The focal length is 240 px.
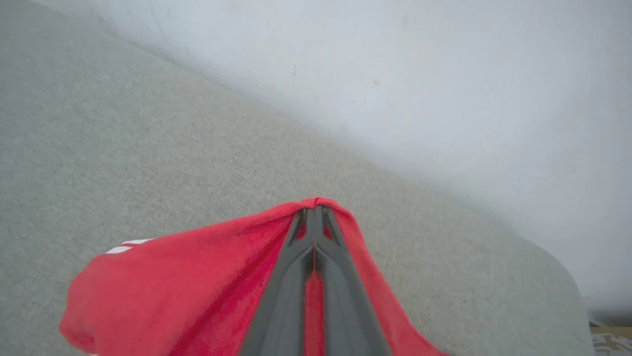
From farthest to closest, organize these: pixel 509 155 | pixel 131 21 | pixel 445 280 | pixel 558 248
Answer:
pixel 558 248 > pixel 131 21 > pixel 509 155 > pixel 445 280

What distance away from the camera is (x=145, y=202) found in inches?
8.54

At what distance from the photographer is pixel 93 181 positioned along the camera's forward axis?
0.213 m

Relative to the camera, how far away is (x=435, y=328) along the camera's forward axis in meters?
0.241

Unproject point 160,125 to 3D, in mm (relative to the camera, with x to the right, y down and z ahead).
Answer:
(-170, -58, 269)

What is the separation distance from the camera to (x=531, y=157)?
36.2cm

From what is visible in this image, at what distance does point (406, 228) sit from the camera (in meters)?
0.298

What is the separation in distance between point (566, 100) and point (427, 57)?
177 mm

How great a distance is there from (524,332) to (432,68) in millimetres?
342

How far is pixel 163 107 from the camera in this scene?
28.6 cm

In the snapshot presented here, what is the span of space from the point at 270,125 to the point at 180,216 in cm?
16.2

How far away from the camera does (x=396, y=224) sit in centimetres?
29.6

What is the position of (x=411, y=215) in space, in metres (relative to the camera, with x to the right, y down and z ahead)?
(0.126, 0.050, 0.313)

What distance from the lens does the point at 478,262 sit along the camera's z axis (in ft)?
1.010

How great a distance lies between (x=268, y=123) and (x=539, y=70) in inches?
13.18

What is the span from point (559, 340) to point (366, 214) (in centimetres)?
29.7

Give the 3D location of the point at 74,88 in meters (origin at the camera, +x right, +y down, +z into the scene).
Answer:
(-0.268, -0.100, 0.262)

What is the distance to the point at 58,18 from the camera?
0.326 metres

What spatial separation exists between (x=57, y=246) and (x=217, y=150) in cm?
15.5

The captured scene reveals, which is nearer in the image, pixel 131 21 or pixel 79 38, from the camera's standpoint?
pixel 79 38

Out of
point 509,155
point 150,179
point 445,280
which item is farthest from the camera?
point 509,155

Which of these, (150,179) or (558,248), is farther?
(558,248)
